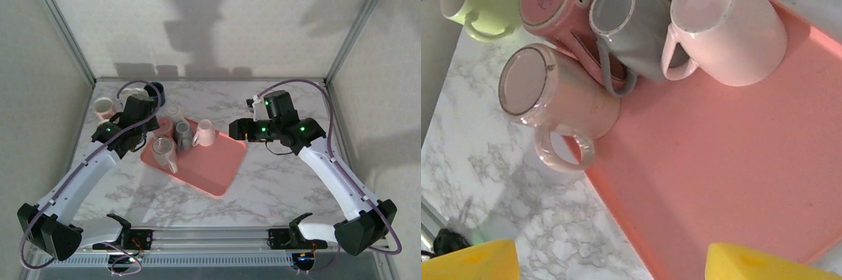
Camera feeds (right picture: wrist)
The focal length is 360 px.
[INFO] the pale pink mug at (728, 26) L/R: Right.
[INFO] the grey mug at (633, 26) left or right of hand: Right.
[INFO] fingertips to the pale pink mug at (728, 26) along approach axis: 19.9 centimetres.
